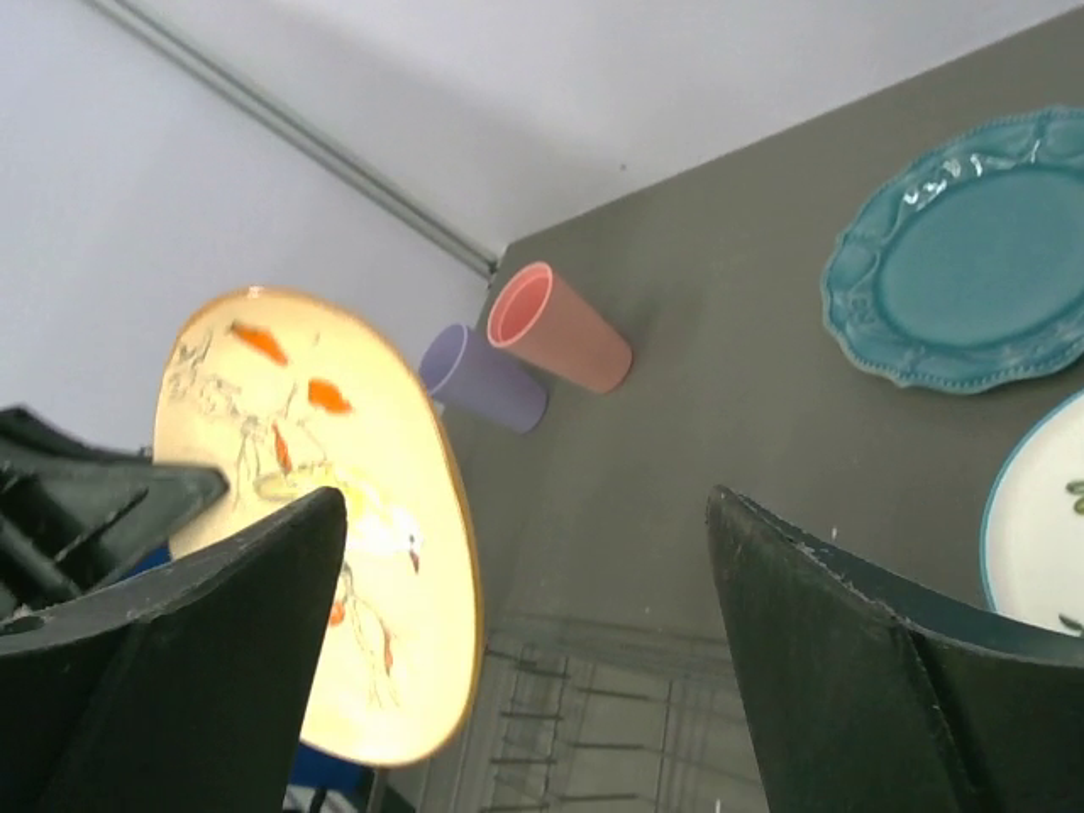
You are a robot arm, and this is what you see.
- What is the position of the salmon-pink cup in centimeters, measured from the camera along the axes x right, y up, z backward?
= (0.2, 7.8, -58.3)
